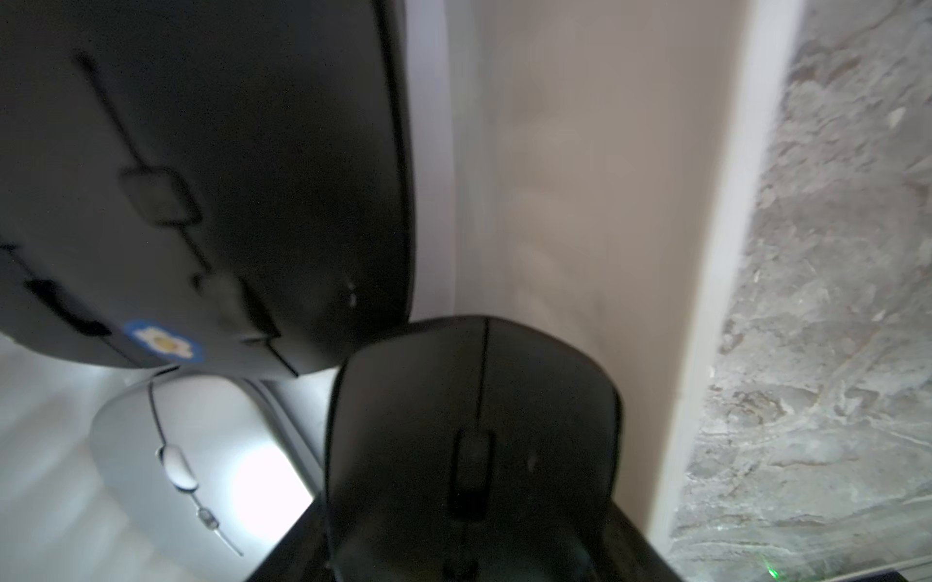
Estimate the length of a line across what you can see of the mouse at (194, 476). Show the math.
True size ≈ 5.4 cm
Opposite edges: (134, 522), (271, 418)
Size in pixels = √((271 - 134)² + (522 - 418)²) = 172 px
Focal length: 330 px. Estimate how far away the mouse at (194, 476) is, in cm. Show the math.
Depth = focal length · true size / size in pixels = 330 · 5.4 / 172 = 10.4 cm
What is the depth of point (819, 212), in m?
0.117
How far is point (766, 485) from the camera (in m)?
0.192
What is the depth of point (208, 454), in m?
0.097
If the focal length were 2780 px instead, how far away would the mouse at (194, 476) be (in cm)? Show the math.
Depth = focal length · true size / size in pixels = 2780 · 5.4 / 172 = 87.3 cm
